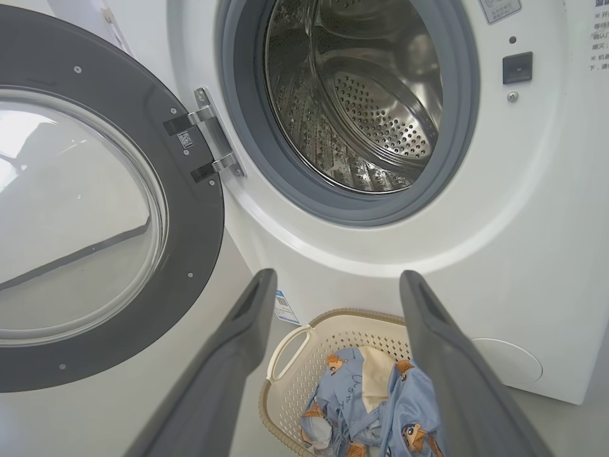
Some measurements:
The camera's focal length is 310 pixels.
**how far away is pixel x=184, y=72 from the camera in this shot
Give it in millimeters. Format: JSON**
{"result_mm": 474}

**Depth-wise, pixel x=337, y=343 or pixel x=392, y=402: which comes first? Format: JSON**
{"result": "pixel x=392, y=402"}

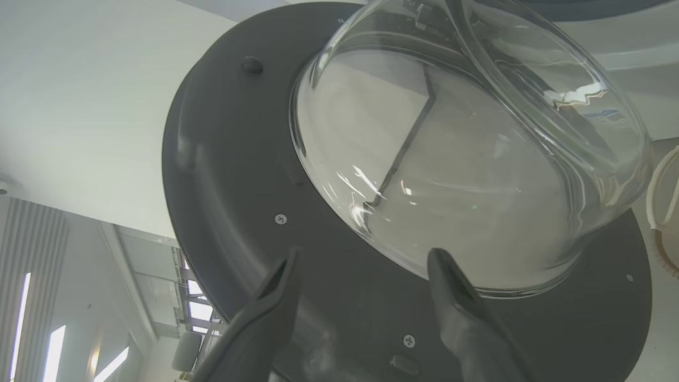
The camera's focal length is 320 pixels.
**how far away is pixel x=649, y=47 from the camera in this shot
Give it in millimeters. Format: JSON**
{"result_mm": 350}

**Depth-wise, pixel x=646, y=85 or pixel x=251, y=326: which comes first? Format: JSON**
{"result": "pixel x=251, y=326"}

